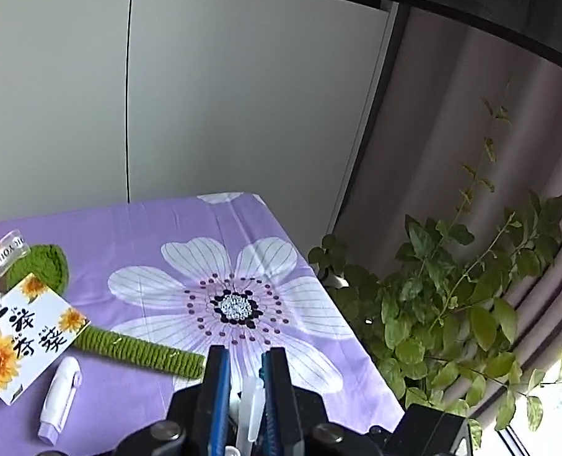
The estimated depth of the surface at 157,168 from the camera is 28.0 in.
A string stretched from the surface at 205,192 to the surface at 403,163 would measure 18.1 in.
The depth of the surface at 528,416 is 20.5 in.
From the viewpoint of this photo, the surface at 193,346 is 13.3 in away.
The surface at 528,416 lies at a distance from the surface at 254,163 of about 29.7 in.
Comparing the surface at 403,163 and the surface at 404,314, the more distant object is the surface at 403,163.
From the viewpoint of this photo, the surface at 205,192 is 31.4 in away.
